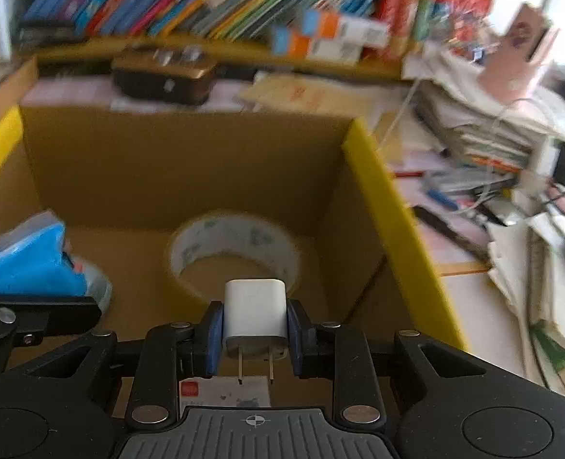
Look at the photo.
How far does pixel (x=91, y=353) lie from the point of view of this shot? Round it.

3 in

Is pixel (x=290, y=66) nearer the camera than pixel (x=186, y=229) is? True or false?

false

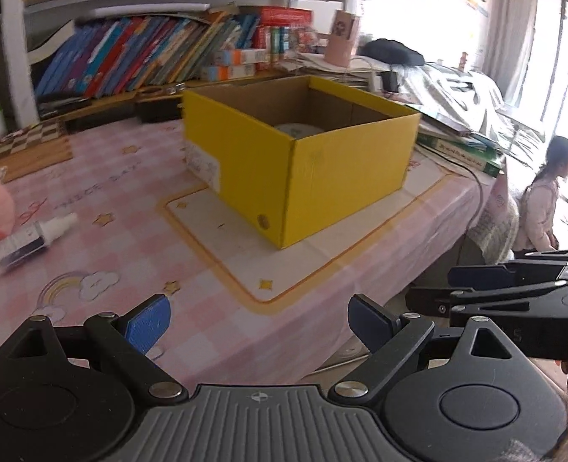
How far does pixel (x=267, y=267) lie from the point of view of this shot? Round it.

12 in

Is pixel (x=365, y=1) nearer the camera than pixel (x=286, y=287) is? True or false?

false

